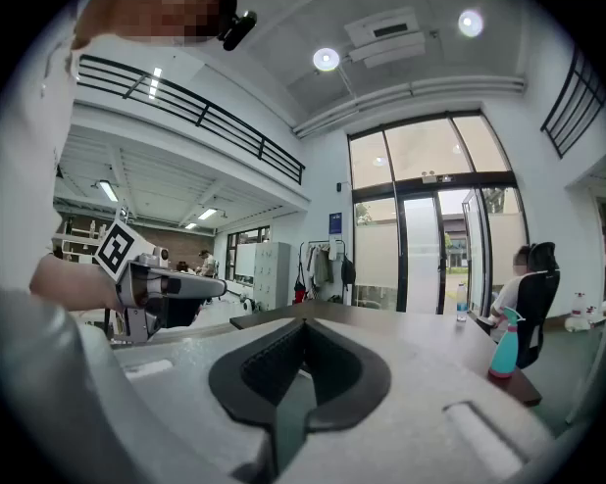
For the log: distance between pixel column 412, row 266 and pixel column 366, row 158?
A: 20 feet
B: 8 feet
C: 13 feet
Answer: B
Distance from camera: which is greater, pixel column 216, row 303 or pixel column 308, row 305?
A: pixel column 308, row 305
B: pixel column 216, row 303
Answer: B
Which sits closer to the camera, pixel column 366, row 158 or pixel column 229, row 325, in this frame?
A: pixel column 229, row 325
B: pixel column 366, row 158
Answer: A
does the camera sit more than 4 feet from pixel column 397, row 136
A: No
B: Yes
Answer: B
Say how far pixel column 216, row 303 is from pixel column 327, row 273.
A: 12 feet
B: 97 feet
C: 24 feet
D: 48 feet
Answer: A
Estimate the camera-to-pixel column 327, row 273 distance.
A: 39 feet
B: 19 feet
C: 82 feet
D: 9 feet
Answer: D
